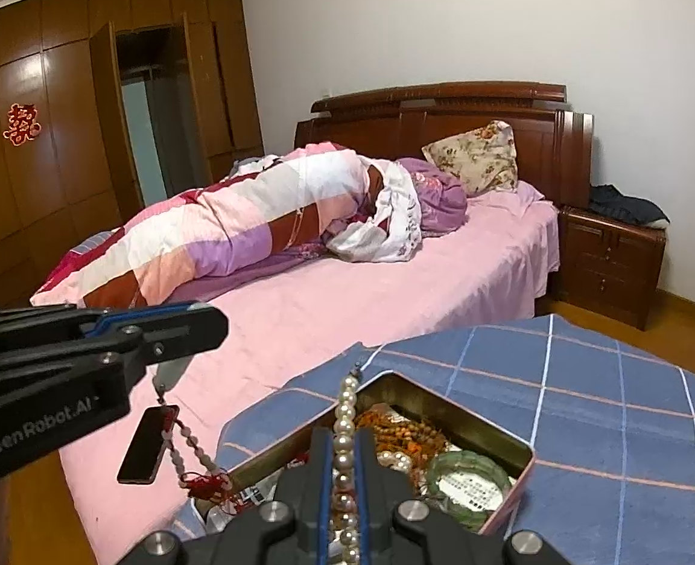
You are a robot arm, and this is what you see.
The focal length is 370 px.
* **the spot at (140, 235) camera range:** 0.89 m.
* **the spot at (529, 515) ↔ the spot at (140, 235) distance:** 1.01 m.
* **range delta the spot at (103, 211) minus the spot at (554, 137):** 0.76 m.
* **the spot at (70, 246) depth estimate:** 2.09 m.
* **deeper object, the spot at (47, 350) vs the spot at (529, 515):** The spot at (529, 515).
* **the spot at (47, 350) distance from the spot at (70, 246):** 2.75 m.
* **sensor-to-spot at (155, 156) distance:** 3.20 m.
